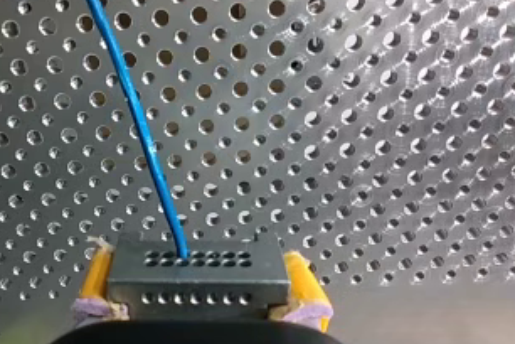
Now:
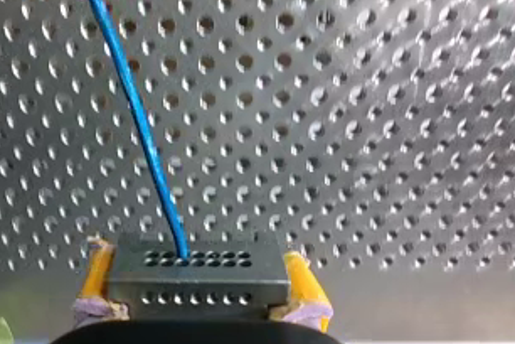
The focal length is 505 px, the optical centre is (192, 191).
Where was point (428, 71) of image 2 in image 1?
[415, 91]
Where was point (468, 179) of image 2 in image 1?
[460, 193]
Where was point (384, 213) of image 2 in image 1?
[381, 229]
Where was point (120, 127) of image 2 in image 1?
[124, 157]
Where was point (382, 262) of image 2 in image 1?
[383, 278]
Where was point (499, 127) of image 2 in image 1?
[486, 141]
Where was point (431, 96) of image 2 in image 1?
[420, 115]
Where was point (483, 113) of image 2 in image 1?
[471, 129]
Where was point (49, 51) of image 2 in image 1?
[55, 89]
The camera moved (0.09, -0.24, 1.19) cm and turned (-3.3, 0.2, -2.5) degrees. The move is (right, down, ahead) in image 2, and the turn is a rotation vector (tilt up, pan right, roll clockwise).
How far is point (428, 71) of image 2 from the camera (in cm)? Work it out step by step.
Same point in image 1: (415, 91)
Lens distortion: small
With the camera's turn undone = (415, 91) rotated by (3.3, -0.2, 2.5) degrees = (421, 71)
Parallax in x = 421 - 428 = -7 px, too small to triangulate
Depth by eye: about 26.5 cm
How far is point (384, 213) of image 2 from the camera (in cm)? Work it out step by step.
Same point in image 1: (381, 229)
Lens distortion: small
With the camera's turn undone = (381, 229) rotated by (3.3, -0.2, 2.5) degrees = (377, 208)
Parallax in x = 377 - 384 = -7 px, too small to triangulate
Depth by eye: about 30.4 cm
